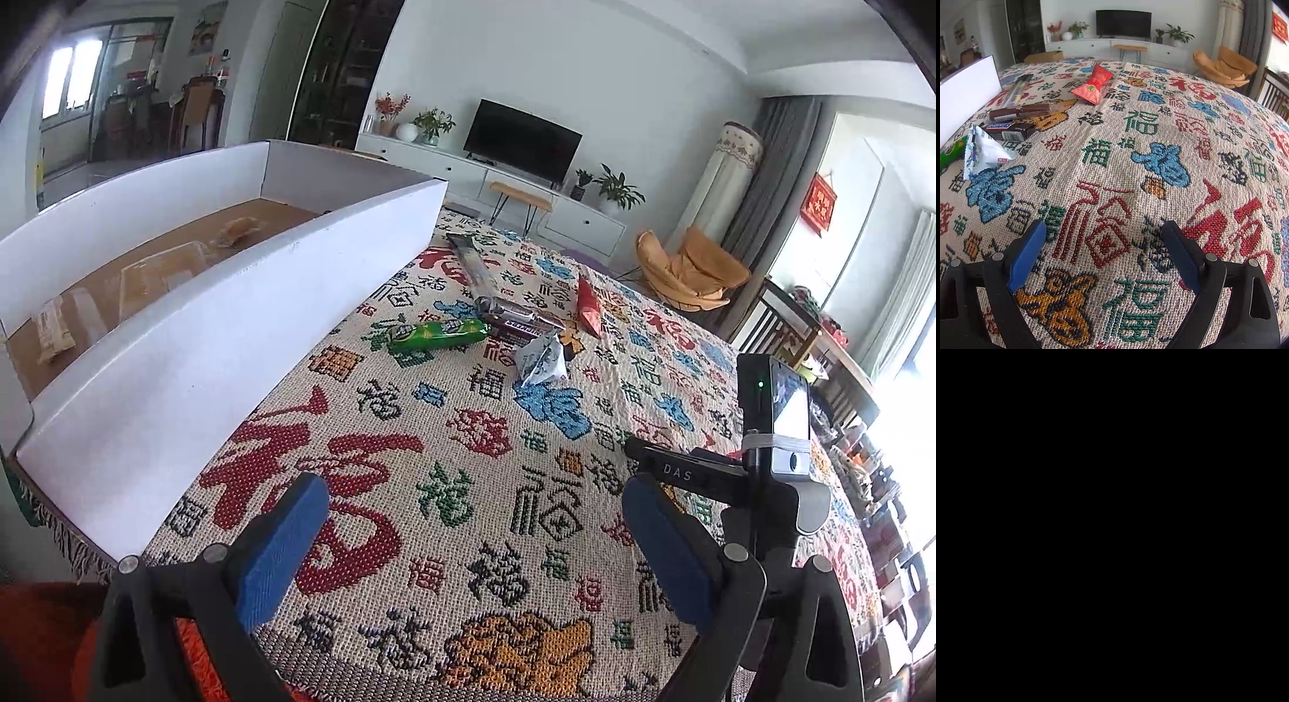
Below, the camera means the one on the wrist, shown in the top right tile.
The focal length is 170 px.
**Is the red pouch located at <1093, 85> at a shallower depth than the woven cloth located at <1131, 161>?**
no

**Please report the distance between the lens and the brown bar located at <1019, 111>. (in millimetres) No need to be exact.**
The brown bar located at <1019, 111> sits about 187mm away.

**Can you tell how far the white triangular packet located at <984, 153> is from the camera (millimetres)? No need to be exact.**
It's about 123mm away.

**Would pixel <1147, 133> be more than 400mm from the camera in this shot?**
no

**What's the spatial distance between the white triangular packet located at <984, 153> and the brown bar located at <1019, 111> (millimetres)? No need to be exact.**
Around 92mm, point to point.

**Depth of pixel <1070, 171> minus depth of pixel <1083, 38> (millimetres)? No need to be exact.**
Around -1875mm, I think.

